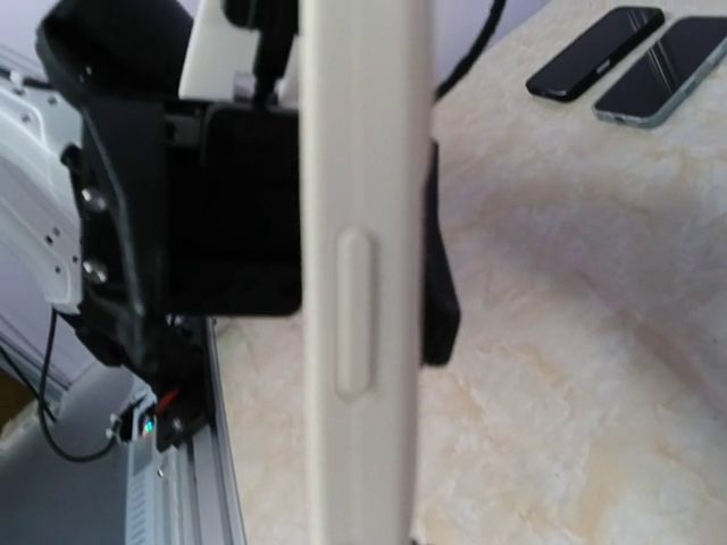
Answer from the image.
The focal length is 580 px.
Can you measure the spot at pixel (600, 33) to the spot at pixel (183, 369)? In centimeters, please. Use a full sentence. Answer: Taking depth into account, the spot at pixel (600, 33) and the spot at pixel (183, 369) are 55.2 cm apart.
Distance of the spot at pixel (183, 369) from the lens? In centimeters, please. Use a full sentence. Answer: The spot at pixel (183, 369) sits 57.3 cm from the camera.
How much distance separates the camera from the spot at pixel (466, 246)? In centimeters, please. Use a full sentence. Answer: The z-distance from the camera to the spot at pixel (466, 246) is 46.6 cm.
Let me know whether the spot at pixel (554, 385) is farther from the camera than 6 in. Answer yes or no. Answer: Yes.
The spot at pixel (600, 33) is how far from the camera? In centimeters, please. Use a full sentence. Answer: The range from the camera to the spot at pixel (600, 33) is 54.8 cm.
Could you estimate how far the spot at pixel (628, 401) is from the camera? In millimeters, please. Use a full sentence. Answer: In camera coordinates, the spot at pixel (628, 401) has a depth of 288 mm.
